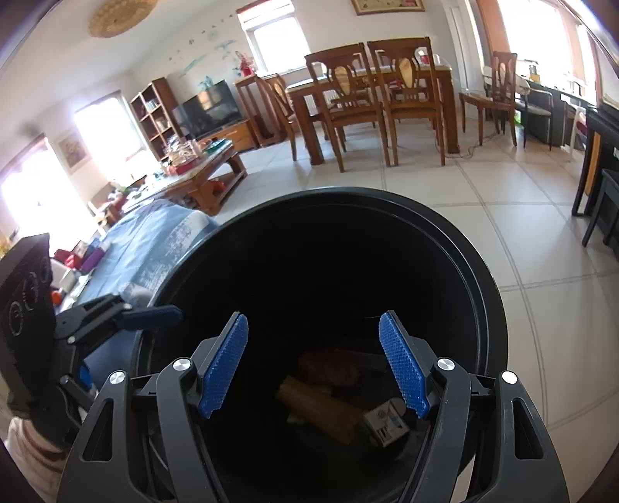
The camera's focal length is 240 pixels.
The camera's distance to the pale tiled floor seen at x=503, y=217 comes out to 109.1 cm.
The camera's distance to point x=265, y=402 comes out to 32.1 cm.
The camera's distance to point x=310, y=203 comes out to 23.9 cm.
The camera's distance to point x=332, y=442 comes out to 27.9 cm.
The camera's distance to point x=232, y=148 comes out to 236.7 cm.
